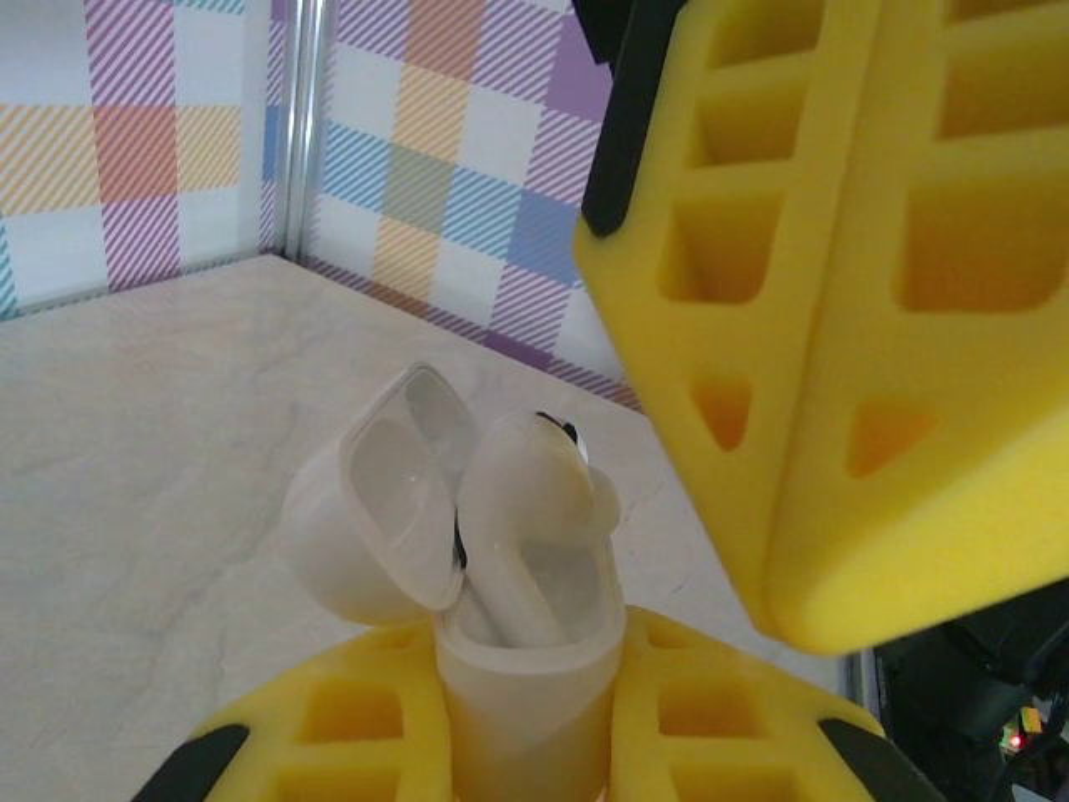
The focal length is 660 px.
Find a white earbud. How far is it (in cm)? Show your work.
Location: (528, 485)
Opposite edges: (490, 617), (568, 427)
Apparent size = sqrt((568 - 490)^2 + (617 - 427)^2) = 205 px
Physical size ≈ 2.4 cm
Depth = focal length * physical size / apparent size = 660 * 2.4 / 205 = 7.7 cm
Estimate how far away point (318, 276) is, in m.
0.790
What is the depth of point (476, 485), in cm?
7.6
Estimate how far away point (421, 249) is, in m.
0.814
